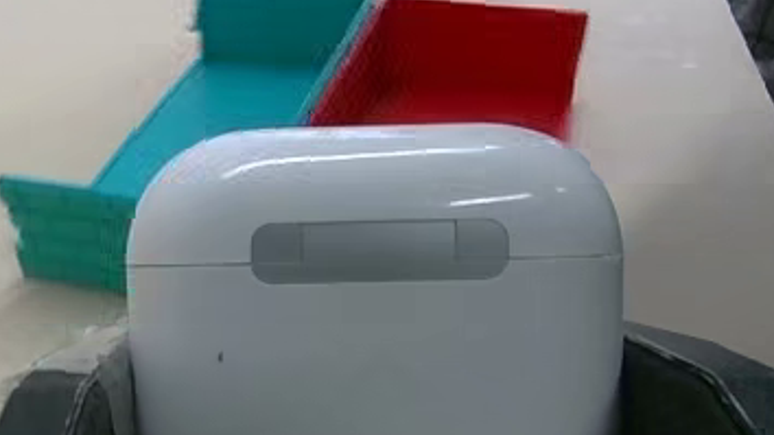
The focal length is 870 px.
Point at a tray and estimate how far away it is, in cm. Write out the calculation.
Location: (429, 60)
Endpoints: (349, 60), (574, 72)
Span in the image = √((574 - 349)² + (72 - 60)²) = 225 px
Actual span ≈ 8.6 cm
Depth = focal length · actual span / span in the image = 870 · 8.6 / 225 = 33.3 cm
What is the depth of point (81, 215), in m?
0.250
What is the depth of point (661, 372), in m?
0.085
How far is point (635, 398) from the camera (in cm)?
8.9
